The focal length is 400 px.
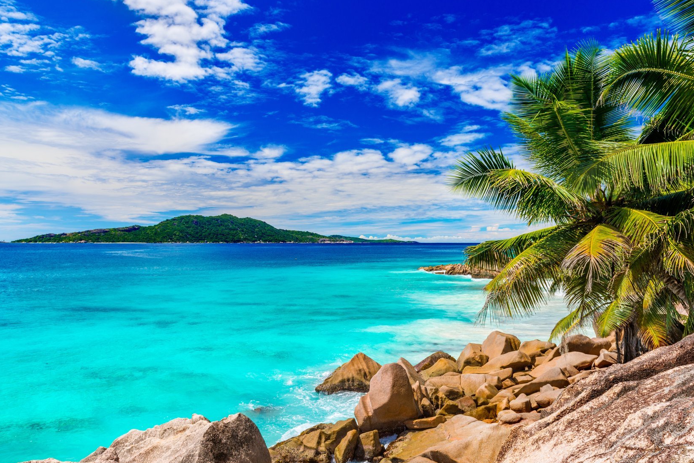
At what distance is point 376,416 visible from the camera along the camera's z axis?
10539mm

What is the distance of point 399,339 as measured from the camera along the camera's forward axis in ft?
74.6

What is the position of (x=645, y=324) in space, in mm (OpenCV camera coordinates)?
(7801, 2448, 10206)

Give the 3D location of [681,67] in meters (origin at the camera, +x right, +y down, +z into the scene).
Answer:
(5.94, -2.89, 7.12)

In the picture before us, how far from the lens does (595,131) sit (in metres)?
10.2

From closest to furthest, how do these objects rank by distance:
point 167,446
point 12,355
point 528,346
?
point 167,446 → point 528,346 → point 12,355

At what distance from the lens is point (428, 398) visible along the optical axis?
450 inches

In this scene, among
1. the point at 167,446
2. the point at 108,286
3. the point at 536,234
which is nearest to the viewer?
the point at 167,446

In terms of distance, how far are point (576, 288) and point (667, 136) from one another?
426cm

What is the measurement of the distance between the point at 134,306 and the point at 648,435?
37874mm

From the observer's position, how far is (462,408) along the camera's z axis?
1121 centimetres

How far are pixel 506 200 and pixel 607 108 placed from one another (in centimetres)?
354

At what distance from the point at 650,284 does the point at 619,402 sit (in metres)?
6.61

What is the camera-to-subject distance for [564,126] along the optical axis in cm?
895

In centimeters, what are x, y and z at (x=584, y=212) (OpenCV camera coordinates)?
(561, -43, 935)

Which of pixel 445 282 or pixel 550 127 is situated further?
pixel 445 282

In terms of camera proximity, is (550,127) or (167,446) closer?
(167,446)

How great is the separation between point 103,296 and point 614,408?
4595 cm

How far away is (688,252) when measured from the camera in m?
7.32

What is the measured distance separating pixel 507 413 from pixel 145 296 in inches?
1526

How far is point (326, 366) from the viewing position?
60.6 ft

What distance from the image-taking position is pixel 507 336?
16.4m

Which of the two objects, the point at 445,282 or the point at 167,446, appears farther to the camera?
the point at 445,282
